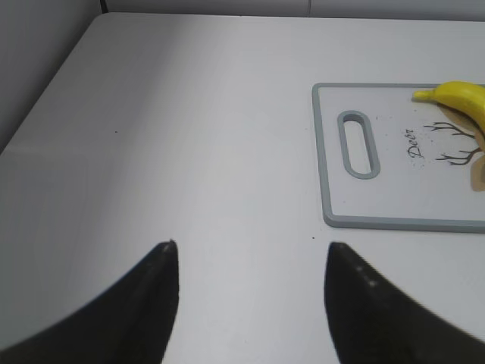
### Looking down the gripper's axis, how far ahead of the tips is the cutting board at <402, 161>? Round it.
Around 0.31 m

### Whether the cutting board at <402, 161> is to the gripper's right.
Yes

